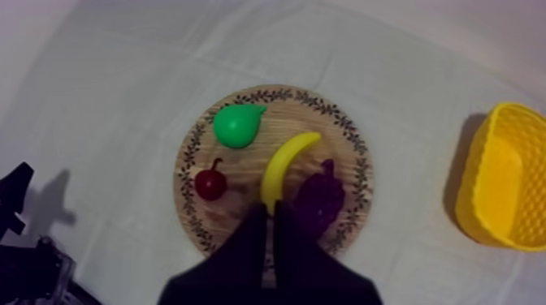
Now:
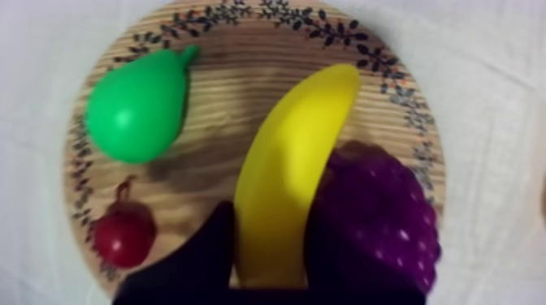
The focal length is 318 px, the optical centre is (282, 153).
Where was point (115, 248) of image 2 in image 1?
[208, 185]
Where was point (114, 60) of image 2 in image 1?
[224, 104]
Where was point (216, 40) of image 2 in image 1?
[275, 105]
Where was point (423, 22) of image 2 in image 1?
[369, 108]
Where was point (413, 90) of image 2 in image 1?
[358, 135]
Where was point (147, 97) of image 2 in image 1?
[247, 117]
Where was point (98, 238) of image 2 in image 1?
[197, 180]
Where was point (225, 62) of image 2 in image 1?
[277, 115]
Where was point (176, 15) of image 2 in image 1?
[259, 91]
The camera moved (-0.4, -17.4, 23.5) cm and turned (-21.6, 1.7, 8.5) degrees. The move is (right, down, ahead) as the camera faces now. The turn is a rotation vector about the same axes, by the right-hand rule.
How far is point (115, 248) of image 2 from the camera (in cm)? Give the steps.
In image 1: (208, 185)
Lens distortion: too large to triangulate
Estimated depth ≈ 19.4 cm
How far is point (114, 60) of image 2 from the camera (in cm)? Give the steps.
In image 1: (224, 104)
Lens distortion: too large to triangulate
Estimated depth ≈ 21.0 cm
